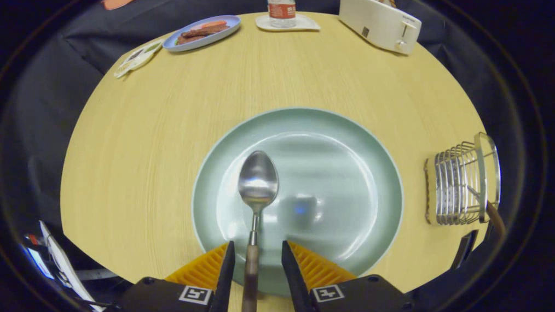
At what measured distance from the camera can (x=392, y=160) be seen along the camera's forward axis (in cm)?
14.8

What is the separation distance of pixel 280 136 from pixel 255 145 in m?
0.03

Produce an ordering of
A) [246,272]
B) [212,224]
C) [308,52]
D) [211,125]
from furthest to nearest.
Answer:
[308,52] → [211,125] → [212,224] → [246,272]

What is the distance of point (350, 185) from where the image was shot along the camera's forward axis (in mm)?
165

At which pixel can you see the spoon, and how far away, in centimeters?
(256, 208), 15.5 centimeters

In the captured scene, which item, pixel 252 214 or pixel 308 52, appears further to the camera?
pixel 308 52

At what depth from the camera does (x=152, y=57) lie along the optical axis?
0.30m

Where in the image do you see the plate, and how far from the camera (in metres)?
(341,147), 0.176 metres

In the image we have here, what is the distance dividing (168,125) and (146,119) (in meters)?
0.05

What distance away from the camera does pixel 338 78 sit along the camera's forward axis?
0.23m

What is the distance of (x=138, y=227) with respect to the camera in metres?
0.15

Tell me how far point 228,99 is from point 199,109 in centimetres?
4.2

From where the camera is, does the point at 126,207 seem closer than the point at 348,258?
No

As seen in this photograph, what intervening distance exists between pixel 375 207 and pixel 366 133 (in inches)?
3.39

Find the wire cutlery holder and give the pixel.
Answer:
[456,186]

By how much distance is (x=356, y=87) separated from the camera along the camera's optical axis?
0.737ft

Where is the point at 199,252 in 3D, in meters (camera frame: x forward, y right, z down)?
(0.145, -0.080, 0.116)

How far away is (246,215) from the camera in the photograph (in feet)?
0.51

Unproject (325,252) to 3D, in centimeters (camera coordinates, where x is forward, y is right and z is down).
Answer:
(14.1, 5.0, 10.5)

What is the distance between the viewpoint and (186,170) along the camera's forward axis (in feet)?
0.59
